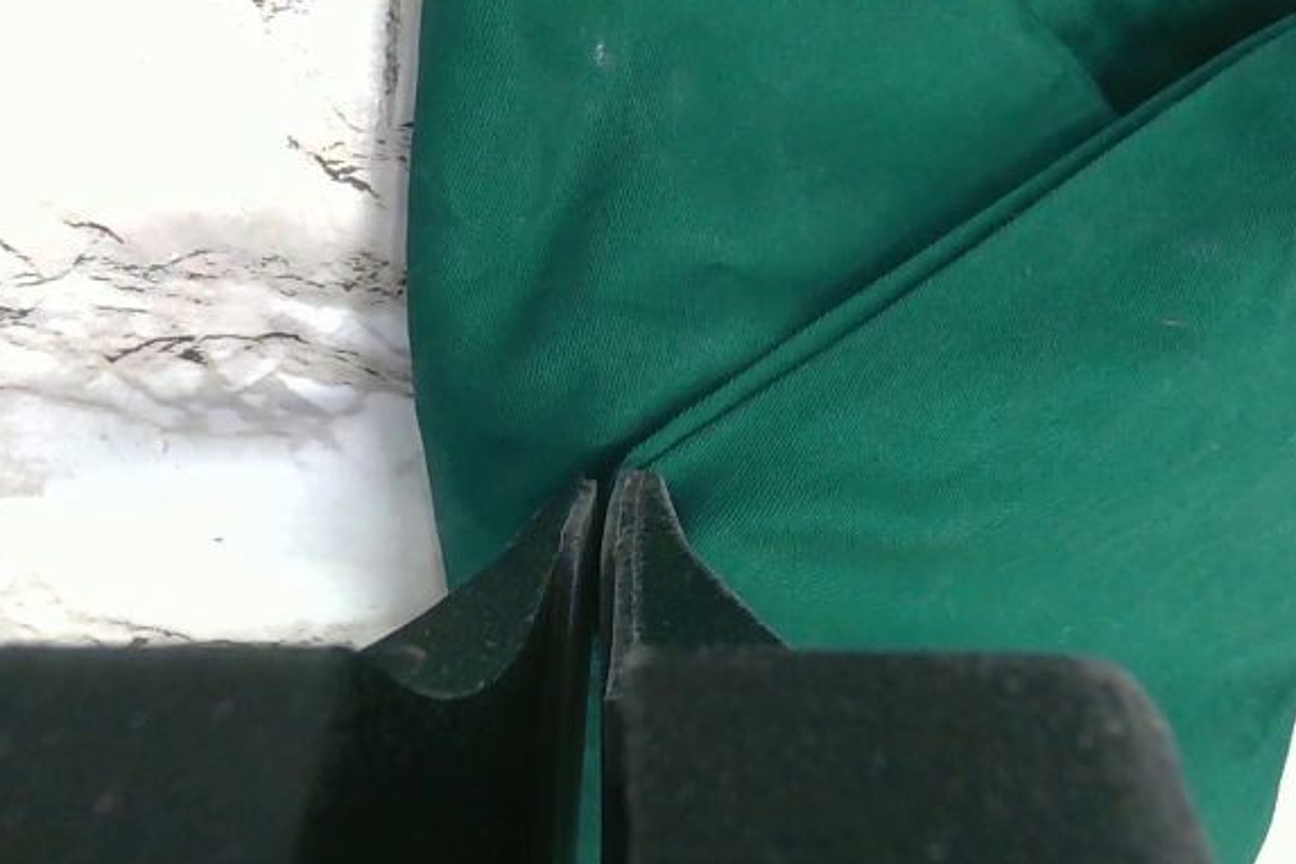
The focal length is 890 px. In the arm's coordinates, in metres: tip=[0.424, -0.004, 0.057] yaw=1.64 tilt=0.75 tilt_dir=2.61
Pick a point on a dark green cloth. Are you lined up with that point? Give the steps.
Dark green cloth: pixel (892, 188)
Going straight down, the gripper lands at: (552, 449)
Error right in the picture ≈ 0.084 m
Error up in the picture ≈ 0.046 m
Picture right, in the arm's axes = (cos(yaw), sin(yaw)) = (cos(1.64), sin(1.64)) = (-0.069, 0.998)
Picture up, in the arm's axes = (-sin(yaw), cos(yaw)) = (-0.998, -0.069)
Move = error right * picture right + error up * picture up = 0.084 * (-0.069, 0.998) + 0.046 * (-0.998, -0.069) = (-0.052, 0.081) m
Goal = tip + move = (0.424, -0.004) + (-0.052, 0.081) = (0.372, 0.077) m
Distance to move = sqrt((-0.052)^2 + 0.081^2) = 0.096 m
Lined up (within 0.02 m)? 0.096 >= 0.02, so no
